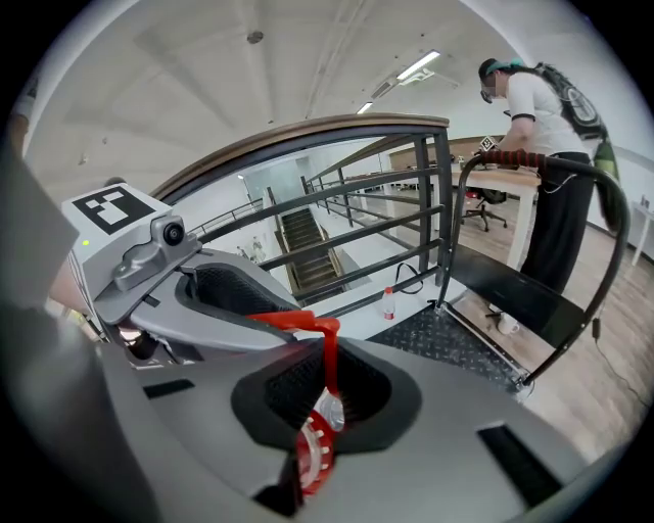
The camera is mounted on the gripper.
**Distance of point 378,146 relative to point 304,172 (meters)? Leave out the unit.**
6.54

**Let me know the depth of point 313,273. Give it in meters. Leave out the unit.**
4.90

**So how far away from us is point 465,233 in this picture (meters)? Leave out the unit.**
1.49

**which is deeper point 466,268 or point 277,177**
point 277,177

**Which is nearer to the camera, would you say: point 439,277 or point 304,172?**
point 439,277

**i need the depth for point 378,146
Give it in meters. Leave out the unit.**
0.90

